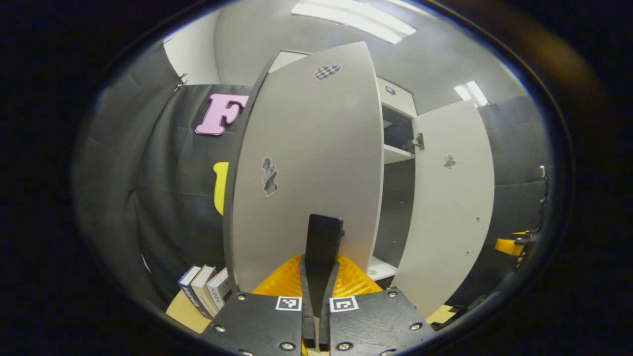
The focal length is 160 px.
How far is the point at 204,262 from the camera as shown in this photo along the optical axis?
19.93 inches

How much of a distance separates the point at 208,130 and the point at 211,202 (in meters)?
0.413

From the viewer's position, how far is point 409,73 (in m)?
0.312

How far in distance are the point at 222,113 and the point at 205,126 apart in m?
0.124

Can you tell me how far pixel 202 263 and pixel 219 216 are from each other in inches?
11.93

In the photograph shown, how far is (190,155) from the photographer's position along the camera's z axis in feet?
1.895

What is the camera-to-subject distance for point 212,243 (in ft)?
1.788

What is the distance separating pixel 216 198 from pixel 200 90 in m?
0.765

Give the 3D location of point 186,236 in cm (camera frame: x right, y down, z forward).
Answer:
(-59.2, 29.1, 50.1)

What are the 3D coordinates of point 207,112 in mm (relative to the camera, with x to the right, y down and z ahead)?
(-584, -415, 637)

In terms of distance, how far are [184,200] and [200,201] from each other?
88mm

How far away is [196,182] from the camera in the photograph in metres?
0.572

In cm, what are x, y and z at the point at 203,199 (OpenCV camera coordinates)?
(-49.8, 9.7, 57.4)

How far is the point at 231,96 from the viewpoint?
69.9 centimetres

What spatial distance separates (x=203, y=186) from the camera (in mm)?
585

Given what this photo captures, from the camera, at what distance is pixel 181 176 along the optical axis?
1.778 feet

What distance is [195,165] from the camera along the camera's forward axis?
58.3 cm
